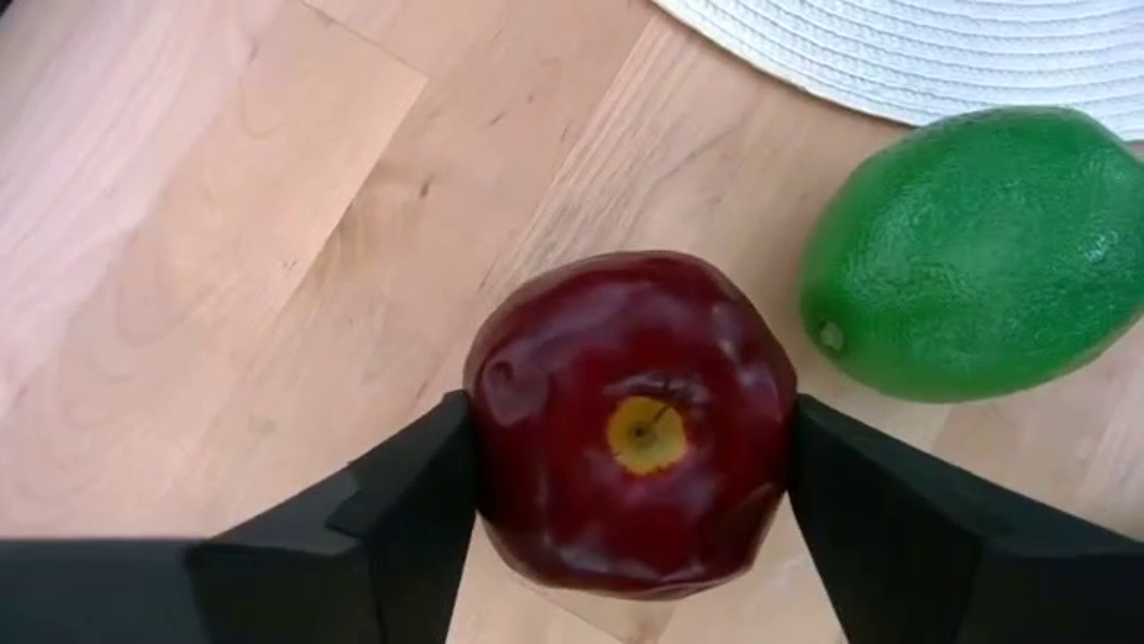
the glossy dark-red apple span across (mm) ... 51
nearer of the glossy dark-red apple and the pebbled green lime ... glossy dark-red apple
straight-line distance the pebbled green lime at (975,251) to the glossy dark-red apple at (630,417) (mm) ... 83
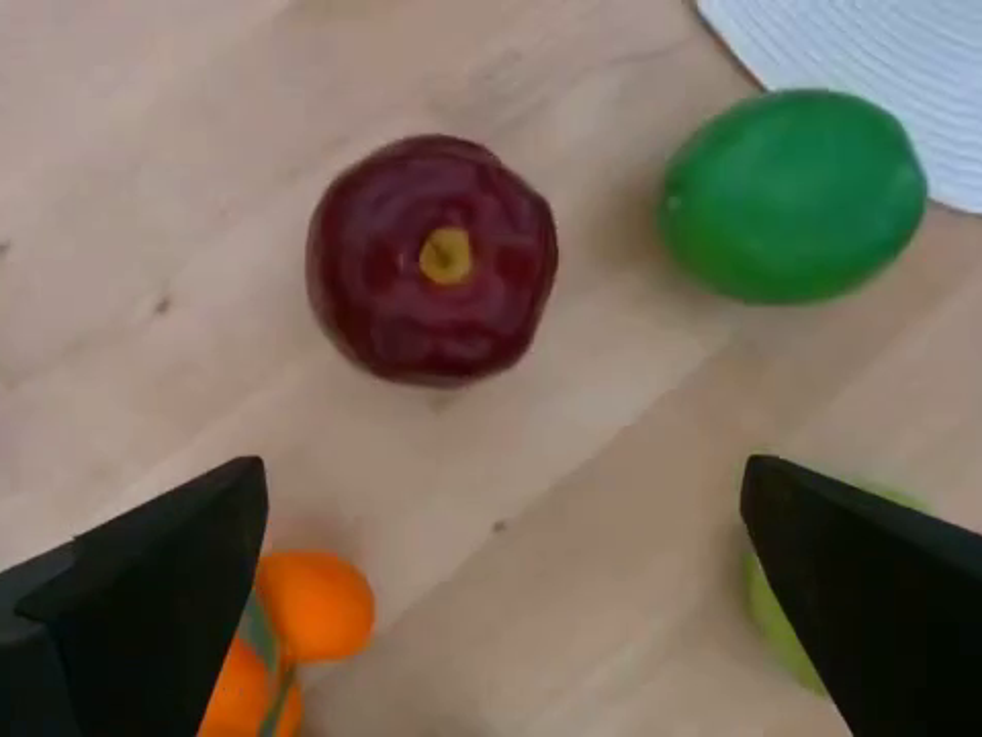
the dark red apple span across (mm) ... 61
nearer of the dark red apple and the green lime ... dark red apple
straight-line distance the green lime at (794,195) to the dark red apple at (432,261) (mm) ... 113
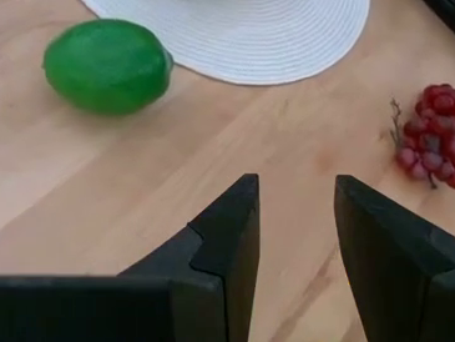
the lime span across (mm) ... 83
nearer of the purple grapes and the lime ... lime
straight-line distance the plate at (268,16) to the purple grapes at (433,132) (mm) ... 199
